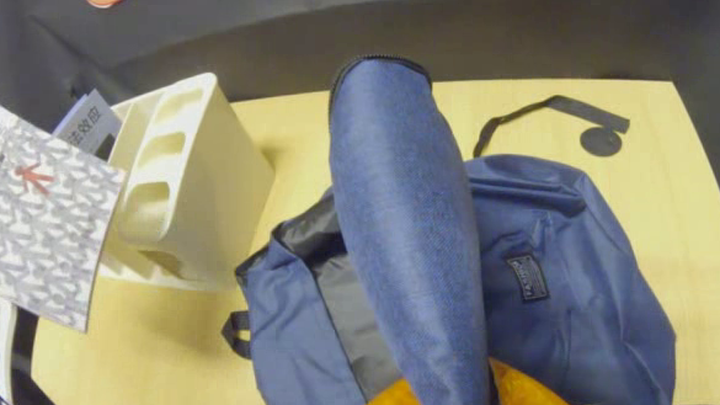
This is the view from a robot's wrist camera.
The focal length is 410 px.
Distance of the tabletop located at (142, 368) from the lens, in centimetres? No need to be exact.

48 cm.

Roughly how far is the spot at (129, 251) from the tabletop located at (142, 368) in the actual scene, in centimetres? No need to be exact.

19 cm.

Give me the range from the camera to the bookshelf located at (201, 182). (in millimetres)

446 mm.

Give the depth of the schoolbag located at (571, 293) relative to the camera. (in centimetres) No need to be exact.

30 cm.

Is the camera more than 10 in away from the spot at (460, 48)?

Yep.

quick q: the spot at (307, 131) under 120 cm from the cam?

Yep.

